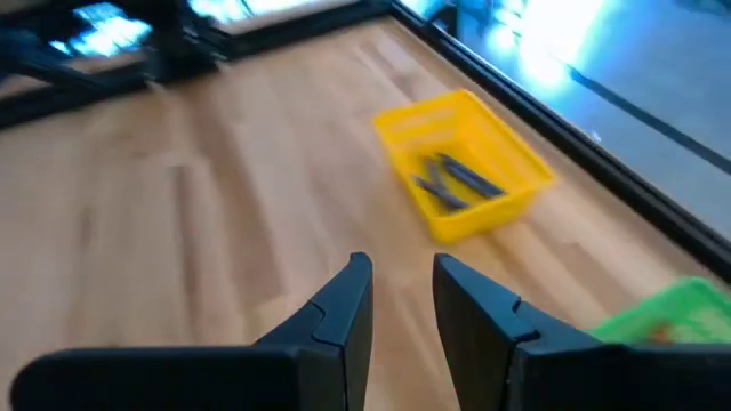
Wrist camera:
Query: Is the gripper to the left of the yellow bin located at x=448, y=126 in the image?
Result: yes
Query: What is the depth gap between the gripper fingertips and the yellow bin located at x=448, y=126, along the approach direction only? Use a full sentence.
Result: The along-axis distance from the fingertips to the yellow bin located at x=448, y=126 works out to 12.8 inches.
